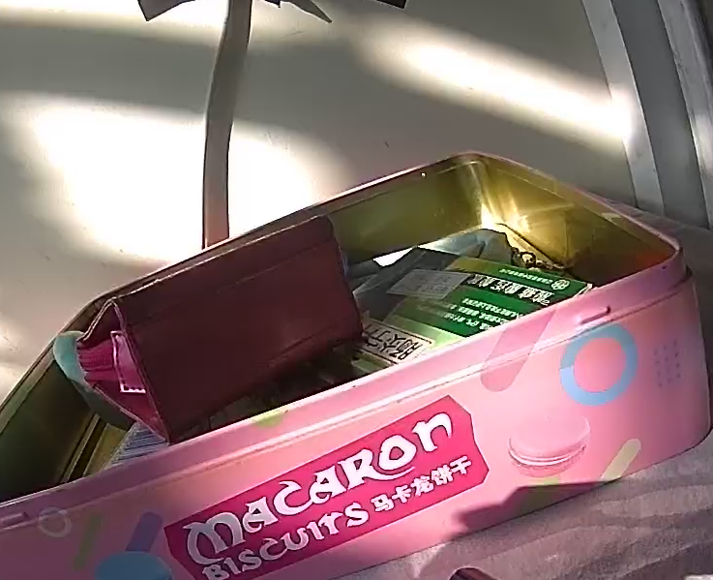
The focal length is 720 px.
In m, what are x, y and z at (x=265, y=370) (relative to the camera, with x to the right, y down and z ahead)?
(-0.033, 0.029, 0.257)

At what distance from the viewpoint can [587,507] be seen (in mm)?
223

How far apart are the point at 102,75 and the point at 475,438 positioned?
39.1cm

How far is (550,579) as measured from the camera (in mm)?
199

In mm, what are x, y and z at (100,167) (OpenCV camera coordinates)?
(-182, -93, 493)

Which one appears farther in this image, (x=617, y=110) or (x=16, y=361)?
(x=617, y=110)

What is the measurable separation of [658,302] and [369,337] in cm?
11.9

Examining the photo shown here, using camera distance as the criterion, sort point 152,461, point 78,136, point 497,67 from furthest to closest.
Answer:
point 497,67 > point 78,136 > point 152,461

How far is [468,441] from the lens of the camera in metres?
0.218

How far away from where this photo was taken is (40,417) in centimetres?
35.8

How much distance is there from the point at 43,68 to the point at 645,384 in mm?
441

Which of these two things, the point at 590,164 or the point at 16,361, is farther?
the point at 590,164

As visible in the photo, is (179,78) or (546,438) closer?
(546,438)

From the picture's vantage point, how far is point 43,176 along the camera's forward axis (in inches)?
19.08

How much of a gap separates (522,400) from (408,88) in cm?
36.6

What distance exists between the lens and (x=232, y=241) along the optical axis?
48.4 cm

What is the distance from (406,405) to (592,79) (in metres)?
0.451

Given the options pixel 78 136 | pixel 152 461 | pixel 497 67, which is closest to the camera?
pixel 152 461

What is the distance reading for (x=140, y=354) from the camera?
0.229m

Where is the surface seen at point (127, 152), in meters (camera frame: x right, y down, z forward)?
(-0.162, -0.103, 0.495)

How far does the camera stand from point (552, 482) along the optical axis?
226 millimetres

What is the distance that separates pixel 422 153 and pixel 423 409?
36.5cm

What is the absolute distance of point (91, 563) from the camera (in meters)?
0.220
